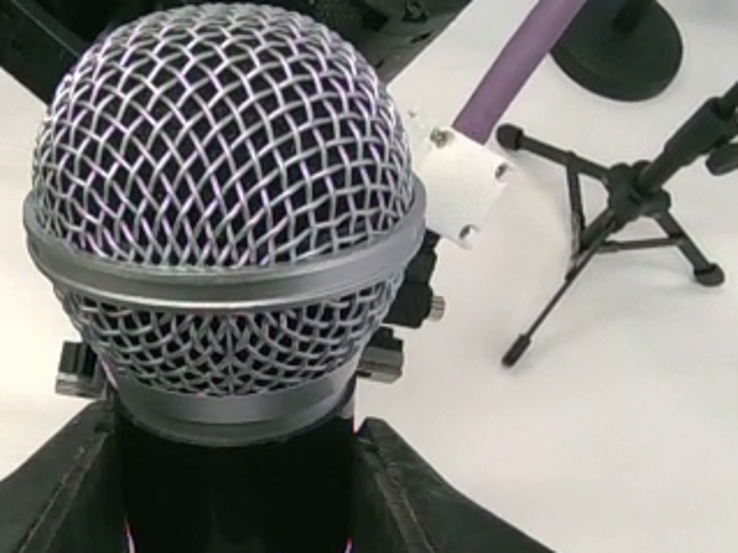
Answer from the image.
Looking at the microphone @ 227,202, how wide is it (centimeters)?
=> 5 centimeters.
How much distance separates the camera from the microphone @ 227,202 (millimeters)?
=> 104 millimeters.
